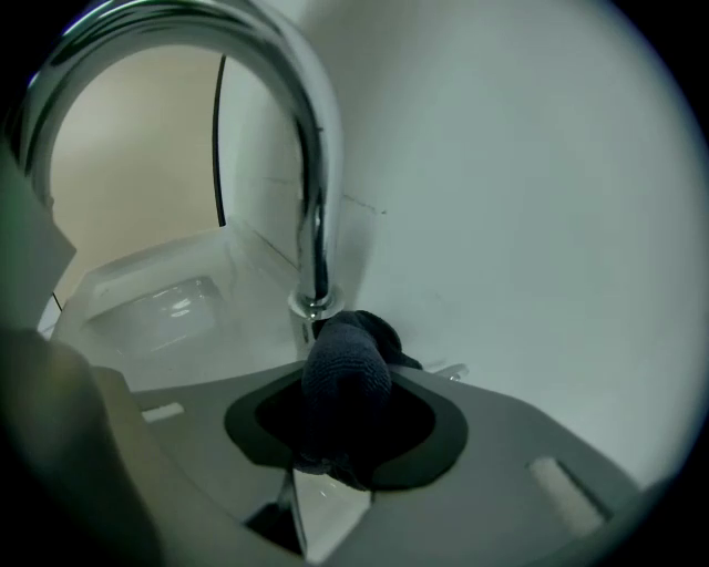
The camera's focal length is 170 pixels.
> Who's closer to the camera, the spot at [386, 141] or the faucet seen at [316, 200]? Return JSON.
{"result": "faucet seen at [316, 200]"}
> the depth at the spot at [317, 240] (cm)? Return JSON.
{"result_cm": 8.8}
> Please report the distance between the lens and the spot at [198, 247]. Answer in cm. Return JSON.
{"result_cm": 36.2}
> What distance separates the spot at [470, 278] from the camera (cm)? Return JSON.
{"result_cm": 10.2}
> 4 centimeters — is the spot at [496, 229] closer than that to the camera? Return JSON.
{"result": false}
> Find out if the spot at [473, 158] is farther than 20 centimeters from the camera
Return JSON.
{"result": false}
